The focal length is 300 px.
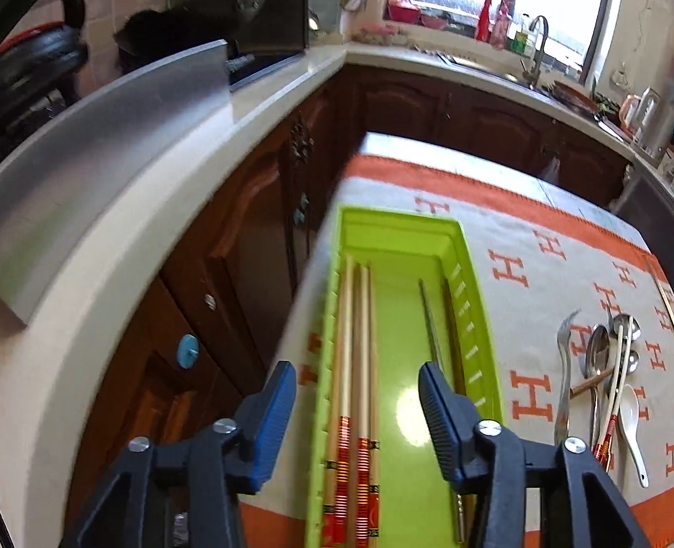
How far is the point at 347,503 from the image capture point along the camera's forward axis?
0.486 ft

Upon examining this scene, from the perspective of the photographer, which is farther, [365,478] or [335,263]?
[335,263]

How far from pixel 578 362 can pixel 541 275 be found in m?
0.115

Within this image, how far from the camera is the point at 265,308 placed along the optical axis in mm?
560

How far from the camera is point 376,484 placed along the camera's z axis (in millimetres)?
156

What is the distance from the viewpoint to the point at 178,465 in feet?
0.204

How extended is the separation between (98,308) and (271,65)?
550 millimetres

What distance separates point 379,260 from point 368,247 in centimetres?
1.8

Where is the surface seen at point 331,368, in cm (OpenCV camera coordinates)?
(-0.4, 6.8, 20.8)

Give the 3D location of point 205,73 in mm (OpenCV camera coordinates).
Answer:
(-150, -227, 260)

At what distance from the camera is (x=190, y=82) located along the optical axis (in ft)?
0.794

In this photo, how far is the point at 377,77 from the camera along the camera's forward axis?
753 millimetres

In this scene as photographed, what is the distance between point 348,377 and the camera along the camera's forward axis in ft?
0.674

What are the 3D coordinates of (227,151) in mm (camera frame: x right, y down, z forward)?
(-108, -121, 265)

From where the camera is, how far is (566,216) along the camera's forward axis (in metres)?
0.390

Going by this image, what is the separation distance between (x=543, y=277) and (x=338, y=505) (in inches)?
12.51

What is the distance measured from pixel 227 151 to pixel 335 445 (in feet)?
0.883

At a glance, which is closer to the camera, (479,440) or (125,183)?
(479,440)

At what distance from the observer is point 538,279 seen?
29.1 centimetres

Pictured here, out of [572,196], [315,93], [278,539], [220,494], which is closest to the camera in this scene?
[220,494]

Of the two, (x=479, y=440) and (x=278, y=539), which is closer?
(x=479, y=440)

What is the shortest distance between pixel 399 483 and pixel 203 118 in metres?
0.393

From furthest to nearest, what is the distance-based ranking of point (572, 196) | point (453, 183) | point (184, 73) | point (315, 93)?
point (315, 93) → point (572, 196) → point (453, 183) → point (184, 73)
